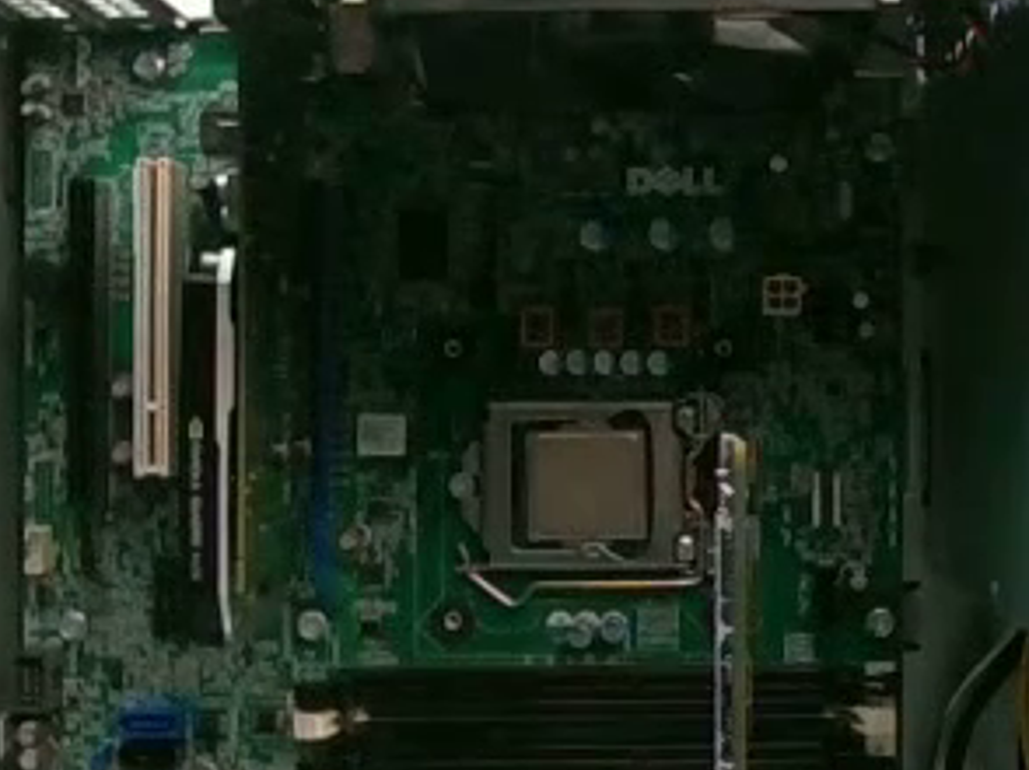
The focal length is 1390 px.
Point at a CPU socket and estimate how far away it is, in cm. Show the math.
Pixel: (586, 495)
Edge pixels: (481, 488), (684, 488)
Apparent size = 684 - 481 = 203 px
Physical size ≈ 5.5 cm
Depth = focal length × physical size / apparent size = 1390 × 5.5 / 203 = 37.7 cm
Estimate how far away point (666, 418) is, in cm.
37.9
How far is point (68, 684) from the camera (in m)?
0.381
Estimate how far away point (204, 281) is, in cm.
31.5
